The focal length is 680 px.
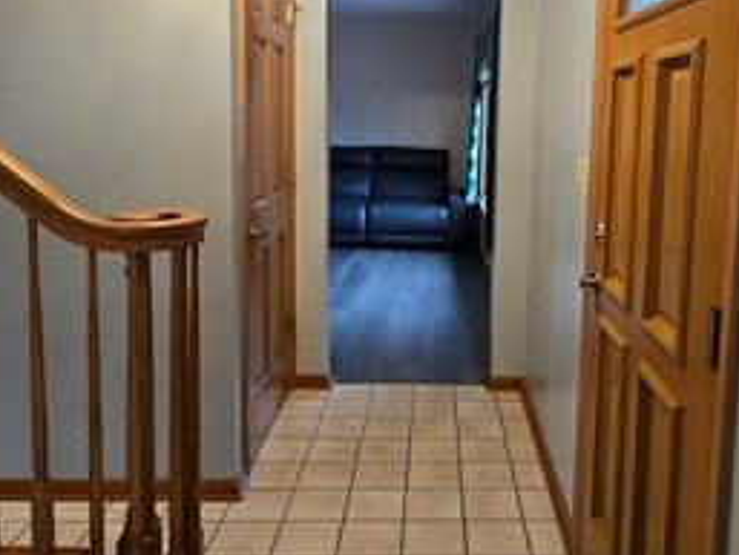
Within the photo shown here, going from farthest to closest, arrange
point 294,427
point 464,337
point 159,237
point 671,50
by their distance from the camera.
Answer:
point 464,337 → point 294,427 → point 159,237 → point 671,50

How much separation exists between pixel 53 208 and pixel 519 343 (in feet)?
8.05

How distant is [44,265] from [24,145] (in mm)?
418

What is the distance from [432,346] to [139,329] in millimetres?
2793

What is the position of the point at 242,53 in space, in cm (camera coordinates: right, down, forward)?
(-43, -81, 243)

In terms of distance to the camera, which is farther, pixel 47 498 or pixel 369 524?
pixel 369 524

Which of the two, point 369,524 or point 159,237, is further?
point 369,524

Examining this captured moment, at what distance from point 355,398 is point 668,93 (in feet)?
8.34

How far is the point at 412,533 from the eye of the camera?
7.93 ft

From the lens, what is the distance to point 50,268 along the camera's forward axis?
253 cm

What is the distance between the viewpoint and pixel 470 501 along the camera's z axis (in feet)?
8.49

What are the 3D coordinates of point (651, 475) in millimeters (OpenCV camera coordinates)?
(611, 411, 1446)

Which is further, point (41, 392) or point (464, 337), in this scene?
point (464, 337)

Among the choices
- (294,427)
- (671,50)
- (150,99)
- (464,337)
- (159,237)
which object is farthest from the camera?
(464,337)

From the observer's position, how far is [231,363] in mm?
2634

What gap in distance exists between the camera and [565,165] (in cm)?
231

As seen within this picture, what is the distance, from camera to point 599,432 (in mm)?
1841

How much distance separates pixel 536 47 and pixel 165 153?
5.75ft

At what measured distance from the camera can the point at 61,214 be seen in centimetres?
156

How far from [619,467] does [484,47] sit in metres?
4.58

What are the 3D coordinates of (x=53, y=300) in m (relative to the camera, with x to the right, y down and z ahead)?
(-1.06, 0.05, 2.57)

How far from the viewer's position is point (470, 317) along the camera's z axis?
4809 millimetres

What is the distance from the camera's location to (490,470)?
280 cm
